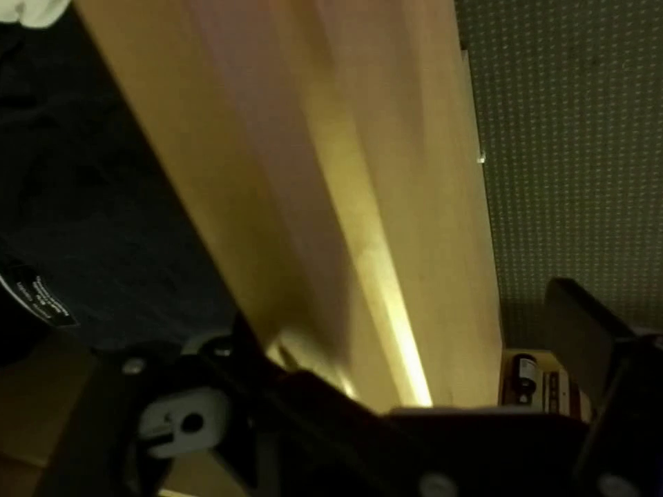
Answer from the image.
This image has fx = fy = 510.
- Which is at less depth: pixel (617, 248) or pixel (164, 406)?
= pixel (164, 406)
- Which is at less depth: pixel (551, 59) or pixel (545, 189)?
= pixel (551, 59)
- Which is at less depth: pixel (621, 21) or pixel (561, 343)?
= pixel (561, 343)
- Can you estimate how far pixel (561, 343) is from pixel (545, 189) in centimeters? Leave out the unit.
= 139.1
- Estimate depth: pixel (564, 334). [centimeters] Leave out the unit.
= 15.1
